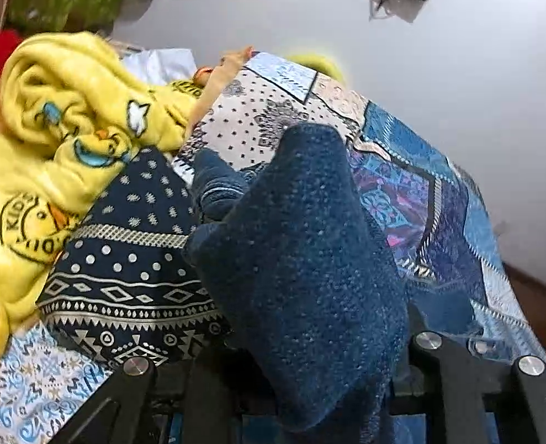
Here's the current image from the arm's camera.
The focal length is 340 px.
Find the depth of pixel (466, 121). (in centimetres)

The depth is 128.7 centimetres.

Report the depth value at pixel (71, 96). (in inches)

12.3 inches.

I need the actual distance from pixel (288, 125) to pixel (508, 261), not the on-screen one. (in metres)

Best guess: 1.869 metres.

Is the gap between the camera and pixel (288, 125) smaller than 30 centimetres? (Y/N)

N

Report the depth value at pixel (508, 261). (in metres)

Pixel (508, 261) sits about 1.699 metres away.

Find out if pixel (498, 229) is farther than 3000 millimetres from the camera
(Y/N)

N

